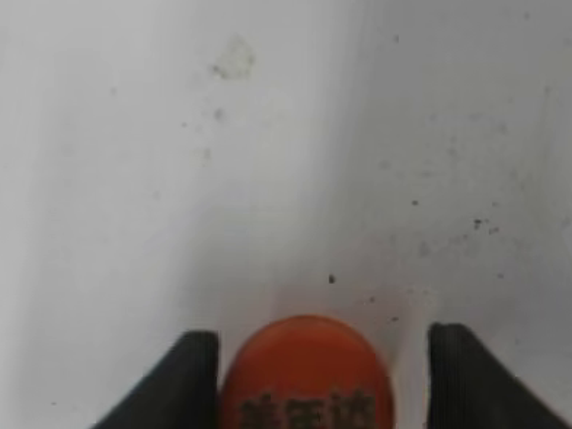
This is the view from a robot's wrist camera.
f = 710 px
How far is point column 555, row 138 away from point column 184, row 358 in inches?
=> 3.2 inches
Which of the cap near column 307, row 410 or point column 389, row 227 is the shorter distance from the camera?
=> the cap near column 307, row 410
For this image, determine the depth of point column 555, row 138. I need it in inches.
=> 5.3 inches
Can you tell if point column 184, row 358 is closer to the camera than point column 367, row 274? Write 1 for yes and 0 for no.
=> 1
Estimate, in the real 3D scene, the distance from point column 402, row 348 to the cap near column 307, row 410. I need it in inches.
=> 1.4 inches
